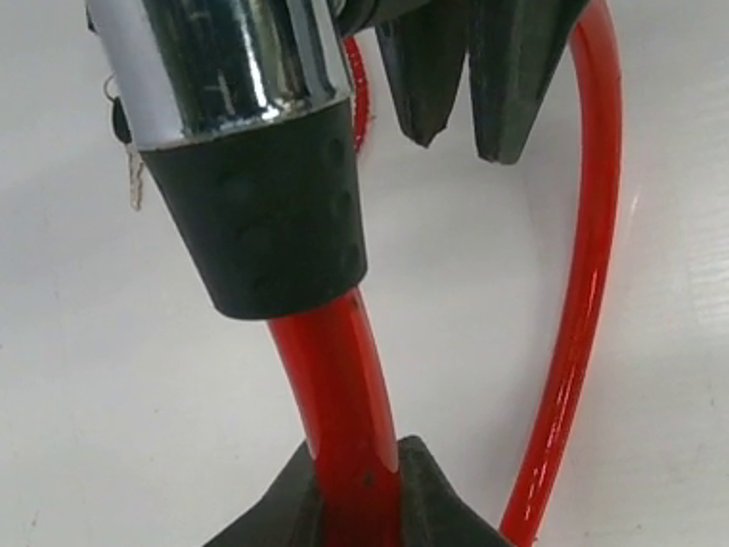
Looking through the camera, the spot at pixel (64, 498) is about 36.6 cm away.
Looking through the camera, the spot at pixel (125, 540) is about 34.5 cm away.
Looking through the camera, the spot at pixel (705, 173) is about 24.1 cm away.
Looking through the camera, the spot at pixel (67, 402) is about 36.9 cm away.
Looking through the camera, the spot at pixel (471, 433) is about 27.0 cm away.
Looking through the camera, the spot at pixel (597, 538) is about 24.5 cm away.
